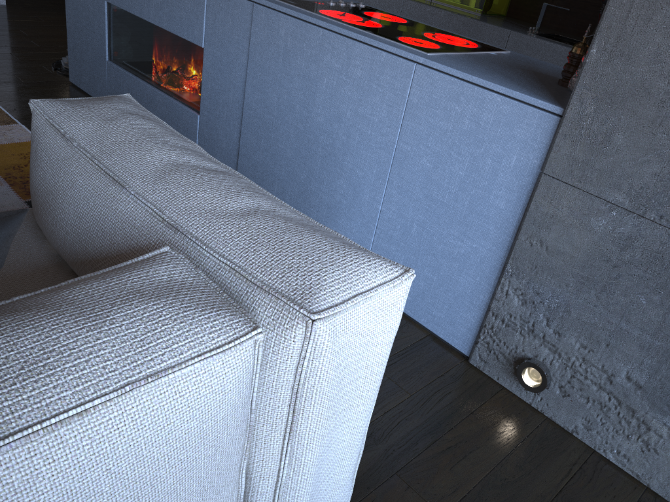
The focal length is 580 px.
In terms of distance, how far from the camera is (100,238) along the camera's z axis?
1130 millimetres

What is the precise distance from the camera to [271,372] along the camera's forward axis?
3.01ft

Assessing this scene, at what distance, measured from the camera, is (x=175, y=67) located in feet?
8.83

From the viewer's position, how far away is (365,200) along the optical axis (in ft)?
6.64

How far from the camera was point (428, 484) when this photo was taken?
1436mm

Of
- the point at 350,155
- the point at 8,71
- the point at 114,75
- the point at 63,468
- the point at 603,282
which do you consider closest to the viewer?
the point at 63,468

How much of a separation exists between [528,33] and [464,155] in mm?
2673

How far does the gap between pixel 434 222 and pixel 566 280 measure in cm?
45

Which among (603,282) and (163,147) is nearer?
(163,147)

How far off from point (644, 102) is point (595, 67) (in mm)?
141

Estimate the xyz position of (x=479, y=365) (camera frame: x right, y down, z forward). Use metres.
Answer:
(0.46, 0.35, 1.84)

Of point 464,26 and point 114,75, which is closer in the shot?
point 114,75

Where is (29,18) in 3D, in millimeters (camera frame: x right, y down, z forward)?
(-2462, -1906, 4680)

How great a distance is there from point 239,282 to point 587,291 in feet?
3.31

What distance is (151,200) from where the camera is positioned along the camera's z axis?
1.11 m

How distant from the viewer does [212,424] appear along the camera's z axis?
0.81 meters

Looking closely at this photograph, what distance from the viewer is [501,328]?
5.73 ft

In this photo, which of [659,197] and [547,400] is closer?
[659,197]

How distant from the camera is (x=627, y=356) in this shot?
1497mm

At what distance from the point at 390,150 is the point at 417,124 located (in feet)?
0.45

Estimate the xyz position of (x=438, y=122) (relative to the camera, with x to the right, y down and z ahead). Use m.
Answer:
(0.31, -0.40, 1.74)

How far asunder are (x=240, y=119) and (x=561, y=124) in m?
1.37

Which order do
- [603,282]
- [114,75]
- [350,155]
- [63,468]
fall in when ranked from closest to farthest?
1. [63,468]
2. [603,282]
3. [350,155]
4. [114,75]
